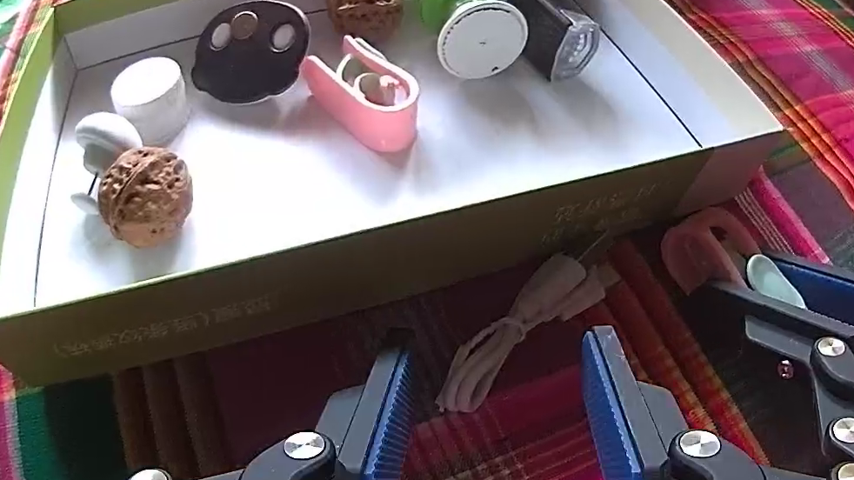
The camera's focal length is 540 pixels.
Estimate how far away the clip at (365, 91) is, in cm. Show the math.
True span ≈ 2.5 cm
Edges: (341, 123), (389, 63)
Apparent span = √((389 - 341)² + (123 - 63)²) = 77 px
Distance = focal length · true span / apparent span = 540 · 2.5 / 77 = 17.5 cm
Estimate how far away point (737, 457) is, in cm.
7.1
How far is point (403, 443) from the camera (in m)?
0.097
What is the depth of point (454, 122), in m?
0.182
